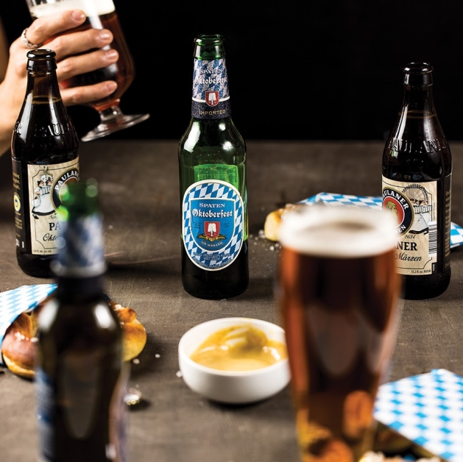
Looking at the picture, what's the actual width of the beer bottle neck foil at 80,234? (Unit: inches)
1.1
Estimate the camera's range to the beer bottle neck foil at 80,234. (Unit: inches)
28.9
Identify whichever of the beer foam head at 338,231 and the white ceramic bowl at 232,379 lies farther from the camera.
white ceramic bowl
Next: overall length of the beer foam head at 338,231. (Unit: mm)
75
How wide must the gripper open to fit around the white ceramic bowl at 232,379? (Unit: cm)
8.7
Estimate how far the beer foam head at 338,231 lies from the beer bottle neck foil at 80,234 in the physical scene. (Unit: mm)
168
